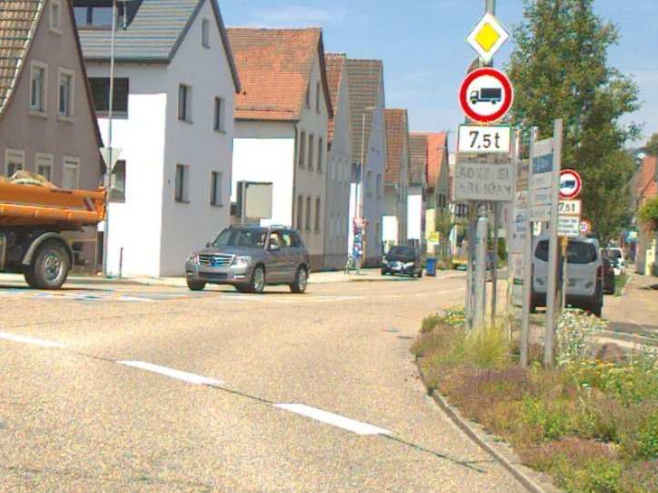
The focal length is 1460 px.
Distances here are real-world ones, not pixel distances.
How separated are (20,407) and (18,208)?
16.5m

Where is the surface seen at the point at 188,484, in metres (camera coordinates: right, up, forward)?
(-0.79, -1.28, 8.19)

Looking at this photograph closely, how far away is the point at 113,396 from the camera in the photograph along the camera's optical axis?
11.6 m

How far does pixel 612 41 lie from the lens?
3475cm

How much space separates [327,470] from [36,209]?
768 inches

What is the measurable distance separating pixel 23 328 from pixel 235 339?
2.72 meters

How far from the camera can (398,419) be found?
1110 cm

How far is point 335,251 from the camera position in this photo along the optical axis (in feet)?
259

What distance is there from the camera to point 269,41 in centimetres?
7067

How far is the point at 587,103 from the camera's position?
34567mm

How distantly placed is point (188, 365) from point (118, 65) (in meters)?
35.4

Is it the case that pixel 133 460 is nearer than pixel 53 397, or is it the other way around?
pixel 133 460

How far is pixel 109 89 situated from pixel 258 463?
4098 centimetres

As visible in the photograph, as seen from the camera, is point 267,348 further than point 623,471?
Yes

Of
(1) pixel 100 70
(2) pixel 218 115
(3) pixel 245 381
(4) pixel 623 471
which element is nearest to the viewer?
(4) pixel 623 471

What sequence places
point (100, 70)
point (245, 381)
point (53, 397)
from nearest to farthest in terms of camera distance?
point (53, 397), point (245, 381), point (100, 70)

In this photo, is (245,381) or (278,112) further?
(278,112)

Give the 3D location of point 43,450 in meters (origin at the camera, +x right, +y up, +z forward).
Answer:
(-1.77, -1.21, 8.96)

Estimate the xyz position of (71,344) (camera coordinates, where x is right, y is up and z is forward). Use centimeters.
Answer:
(-273, -100, 1538)

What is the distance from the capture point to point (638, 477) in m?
8.03

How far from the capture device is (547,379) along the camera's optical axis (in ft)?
40.1

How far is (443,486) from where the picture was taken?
8448mm

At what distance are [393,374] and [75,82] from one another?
28.5 m
